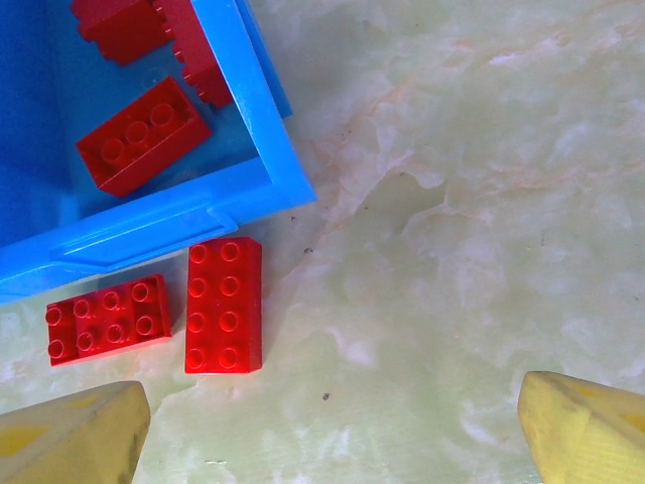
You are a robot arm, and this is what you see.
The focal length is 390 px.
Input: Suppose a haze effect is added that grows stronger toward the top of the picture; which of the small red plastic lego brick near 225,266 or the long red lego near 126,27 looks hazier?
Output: The long red lego.
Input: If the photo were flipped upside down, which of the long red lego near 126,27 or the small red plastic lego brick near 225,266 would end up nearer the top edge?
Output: The small red plastic lego brick.
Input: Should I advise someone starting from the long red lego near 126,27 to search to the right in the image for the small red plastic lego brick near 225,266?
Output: Yes.
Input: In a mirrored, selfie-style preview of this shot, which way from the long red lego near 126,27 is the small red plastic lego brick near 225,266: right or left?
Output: Left.
